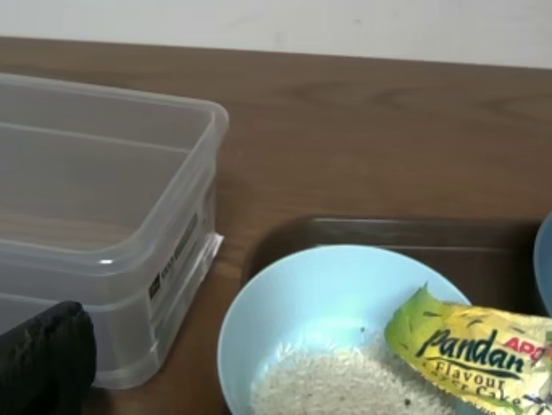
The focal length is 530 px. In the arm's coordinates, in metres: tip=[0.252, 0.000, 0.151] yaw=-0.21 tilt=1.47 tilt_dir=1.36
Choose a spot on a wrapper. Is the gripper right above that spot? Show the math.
Wrapper: pixel (483, 367)
Where the gripper would land: below the picture
Error right in the picture ~ 0.071 m
Error up in the picture ~ 0.065 m
Picture right, in the arm's axes = (cos(yaw), sin(yaw)) = (cos(-0.21), sin(-0.21)) = (0.978, -0.208)
Picture up, in the arm's axes = (-sin(yaw), cos(yaw)) = (0.208, 0.978)
Move = error right * picture right + error up * picture up = 0.071 * (0.978, -0.208) + 0.065 * (0.208, 0.978) = (0.083, 0.049) m
New position = tip + move = (0.252, 0.000) + (0.083, 0.049) = (0.335, 0.049) m
Distance to move = sqrt(0.083**2 + 0.049**2) = 0.096 m
Lined up (within 0.02 m)? 0.096 >= 0.02, so no
